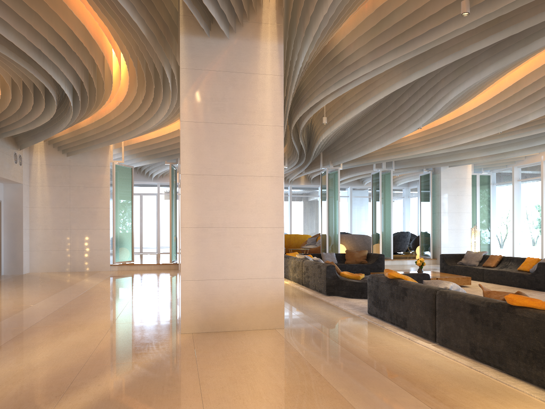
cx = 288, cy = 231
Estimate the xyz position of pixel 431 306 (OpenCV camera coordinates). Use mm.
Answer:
(1514, 793, 5014)

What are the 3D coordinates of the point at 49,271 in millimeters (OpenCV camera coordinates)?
(-7251, 1197, 14282)

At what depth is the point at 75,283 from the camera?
11075 millimetres

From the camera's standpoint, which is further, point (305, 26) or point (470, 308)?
point (305, 26)

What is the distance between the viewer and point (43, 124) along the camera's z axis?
36.8 feet

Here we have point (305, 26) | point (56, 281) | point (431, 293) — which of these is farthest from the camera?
point (56, 281)

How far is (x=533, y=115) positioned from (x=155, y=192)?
16.8 m

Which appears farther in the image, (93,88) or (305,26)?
(93,88)

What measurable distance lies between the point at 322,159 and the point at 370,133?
404 centimetres

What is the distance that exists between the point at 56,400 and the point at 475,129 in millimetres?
11028

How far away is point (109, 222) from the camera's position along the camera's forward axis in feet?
48.2

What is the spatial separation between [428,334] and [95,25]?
6.08 metres

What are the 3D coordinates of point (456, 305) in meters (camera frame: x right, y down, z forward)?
(1.62, 0.71, 4.55)

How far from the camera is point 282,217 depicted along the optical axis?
583cm

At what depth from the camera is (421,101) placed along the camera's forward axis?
9.33 m

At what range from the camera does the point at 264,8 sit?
5.78 meters

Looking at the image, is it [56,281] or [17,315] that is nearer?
[17,315]

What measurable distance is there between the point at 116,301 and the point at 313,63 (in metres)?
5.28

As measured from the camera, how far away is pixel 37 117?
33.7 ft

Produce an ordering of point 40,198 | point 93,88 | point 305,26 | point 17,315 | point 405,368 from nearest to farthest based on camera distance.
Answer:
point 405,368
point 305,26
point 17,315
point 93,88
point 40,198

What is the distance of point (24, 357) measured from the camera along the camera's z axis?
14.9 feet

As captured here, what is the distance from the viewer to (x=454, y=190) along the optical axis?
1712cm

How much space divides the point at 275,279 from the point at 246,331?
713mm
